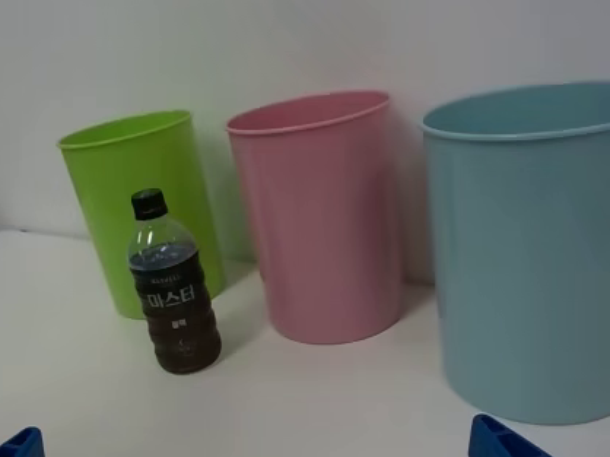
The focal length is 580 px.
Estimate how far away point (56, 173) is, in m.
0.994
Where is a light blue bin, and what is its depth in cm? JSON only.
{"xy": [530, 250], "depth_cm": 36.5}
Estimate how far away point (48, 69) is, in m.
0.876
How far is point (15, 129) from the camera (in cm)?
100.2
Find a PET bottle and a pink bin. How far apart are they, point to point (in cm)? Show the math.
PET bottle: pixel (175, 285), depth ≈ 53.5 cm
Pink bin: pixel (315, 215), depth ≈ 51.6 cm
Difference in the image plane ≈ 14.3 cm
Depth difference = 53.5 − 51.6 = 1.9 cm
Straight-line distance = √(difference in the image plane² + depth difference²) = √(14.3² + 1.9²) = 14.4 cm
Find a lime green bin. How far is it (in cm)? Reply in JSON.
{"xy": [134, 162], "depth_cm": 61.5}
